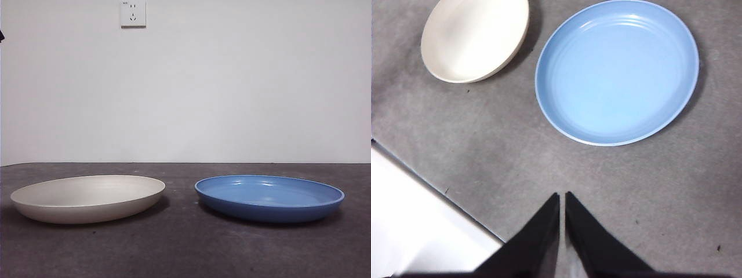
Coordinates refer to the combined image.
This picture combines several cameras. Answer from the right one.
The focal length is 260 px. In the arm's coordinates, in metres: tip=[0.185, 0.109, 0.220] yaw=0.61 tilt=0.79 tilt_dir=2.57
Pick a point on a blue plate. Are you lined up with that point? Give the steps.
Blue plate: pixel (617, 71)
Going straight down, the gripper lands at: (622, 219)
Gap right in the picture ≈ 0.008 m
Gap up in the picture ≈ 0.186 m
Picture right, in the arm's axes = (cos(yaw), sin(yaw)) = (cos(0.61), sin(0.61)) = (0.820, 0.573)
Picture up, in the arm's axes = (-sin(yaw), cos(yaw)) = (-0.573, 0.820)
Move = gap right * picture right + gap up * picture up = 0.008 * (0.820, 0.573) + 0.186 * (-0.573, 0.820) = (-0.100, 0.157) m
Target = tip + move = (0.185, 0.109) + (-0.100, 0.157) = (0.085, 0.266) m
Distance to move = sqrt((-0.100)^2 + 0.157^2) = 0.186 m
Lined up (within 0.02 m)? 0.186 >= 0.02, so no
